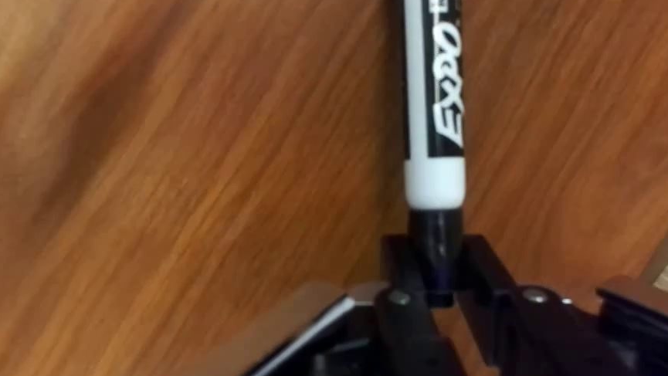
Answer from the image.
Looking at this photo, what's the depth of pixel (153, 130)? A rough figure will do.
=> 16 cm
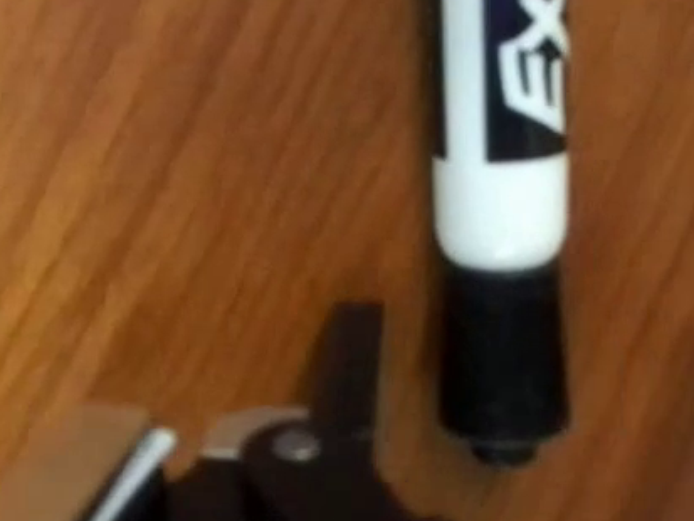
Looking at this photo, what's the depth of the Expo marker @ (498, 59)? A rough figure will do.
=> 14 cm
